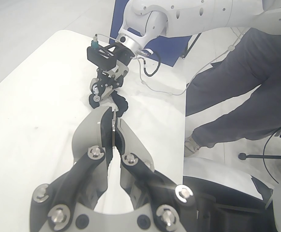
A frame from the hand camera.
Q1. quick q: the thin key at pixel (113, 136) farther from cam than pixel (117, 218)? Write 1 for yes and 0 for no.
A1. 1

Q2. Could you work out the distance between pixel (117, 218) and pixel (47, 165) (centimetres)? Round it. Digits only.
A2. 34

Q3. Could you estimate how far pixel (201, 46) is from the camera (centimetres)? Round it. Digits only.
A3. 242

Q4. what is distance of pixel (34, 137) to the camera
I need it in centimetres. Round it. Digits only.
A4. 33

Q5. From where this photo was taken, how far away is pixel (47, 165) (centimetres)? Round it. Digits only.
A5. 31

